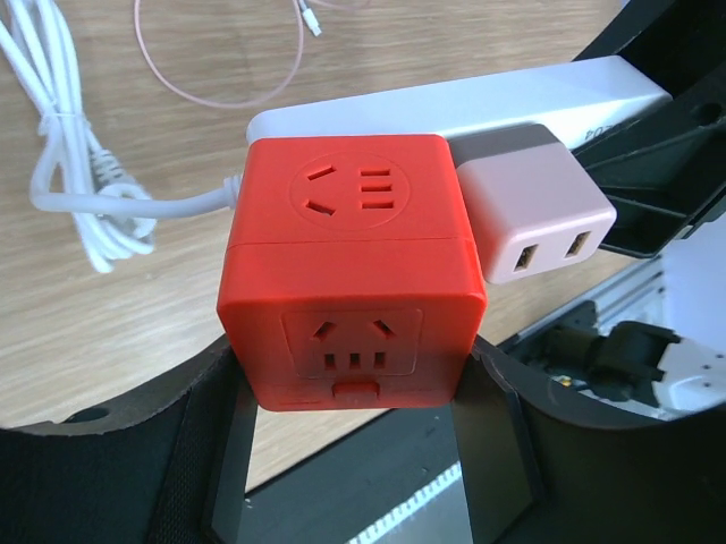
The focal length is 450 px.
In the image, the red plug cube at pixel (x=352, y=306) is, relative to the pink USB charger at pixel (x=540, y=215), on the left.
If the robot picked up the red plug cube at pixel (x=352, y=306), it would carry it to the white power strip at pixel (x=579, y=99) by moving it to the right in the frame.
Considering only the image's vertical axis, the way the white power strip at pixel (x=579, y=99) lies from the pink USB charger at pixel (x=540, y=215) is up.
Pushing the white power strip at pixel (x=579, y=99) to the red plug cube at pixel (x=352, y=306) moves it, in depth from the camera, closer
